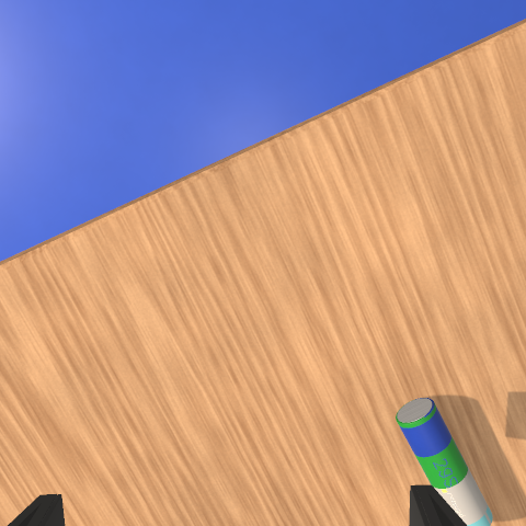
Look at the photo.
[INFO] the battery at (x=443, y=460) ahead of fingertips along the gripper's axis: 7.1 cm
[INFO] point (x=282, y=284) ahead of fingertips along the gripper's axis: 8.4 cm
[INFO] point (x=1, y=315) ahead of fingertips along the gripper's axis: 8.2 cm
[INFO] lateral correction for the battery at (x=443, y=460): 6.4 cm to the right
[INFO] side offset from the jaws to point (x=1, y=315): 8.2 cm to the left
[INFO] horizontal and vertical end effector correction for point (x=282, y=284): 1.0 cm to the right, 3.1 cm up
